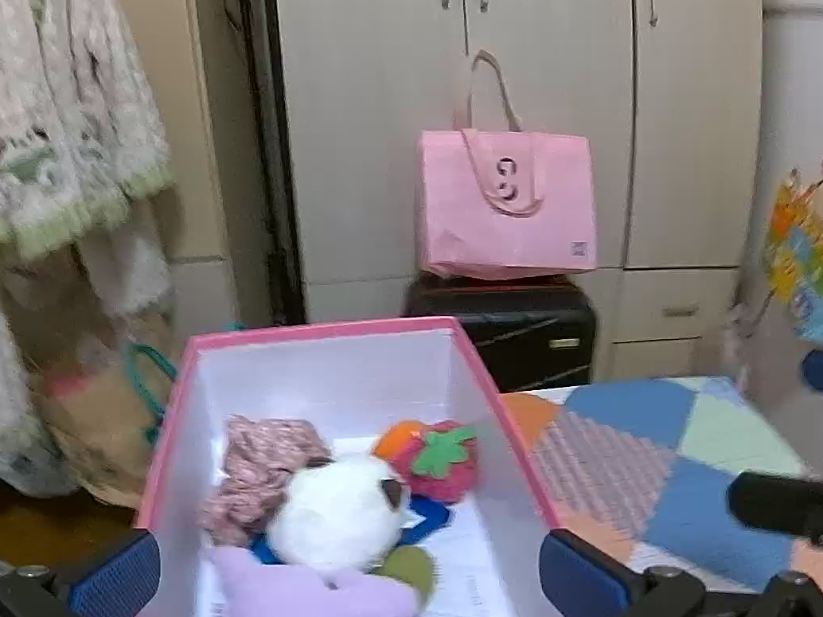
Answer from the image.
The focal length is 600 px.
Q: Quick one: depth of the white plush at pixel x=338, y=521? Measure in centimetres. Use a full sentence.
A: Measured from the camera, the white plush at pixel x=338, y=521 is 31.1 centimetres away.
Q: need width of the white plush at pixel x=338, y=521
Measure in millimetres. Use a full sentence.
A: For the white plush at pixel x=338, y=521, the width is 67 millimetres.
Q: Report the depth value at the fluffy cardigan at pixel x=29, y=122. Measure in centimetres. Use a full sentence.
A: The camera is separated from the fluffy cardigan at pixel x=29, y=122 by 72.4 centimetres.
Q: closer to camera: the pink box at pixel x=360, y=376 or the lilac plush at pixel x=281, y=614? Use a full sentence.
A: In the depth comparison of the pink box at pixel x=360, y=376 and the lilac plush at pixel x=281, y=614, the closer one is the lilac plush.
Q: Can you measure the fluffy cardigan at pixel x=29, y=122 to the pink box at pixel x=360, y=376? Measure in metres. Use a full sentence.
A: The pink box at pixel x=360, y=376 lies at a distance from the fluffy cardigan at pixel x=29, y=122 of about 0.671 metres.
